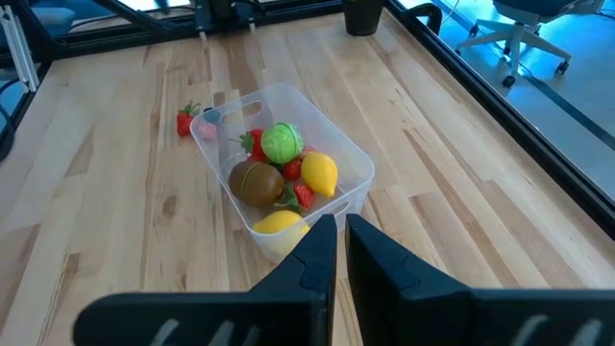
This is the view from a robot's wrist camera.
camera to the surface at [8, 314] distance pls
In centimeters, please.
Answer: 31.5
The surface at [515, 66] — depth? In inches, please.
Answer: 76.7
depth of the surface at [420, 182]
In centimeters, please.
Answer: 40.1
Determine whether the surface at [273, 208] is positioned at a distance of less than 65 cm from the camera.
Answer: yes
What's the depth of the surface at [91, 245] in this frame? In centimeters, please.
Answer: 36.1
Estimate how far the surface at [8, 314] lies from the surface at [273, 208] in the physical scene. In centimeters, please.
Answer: 28.7
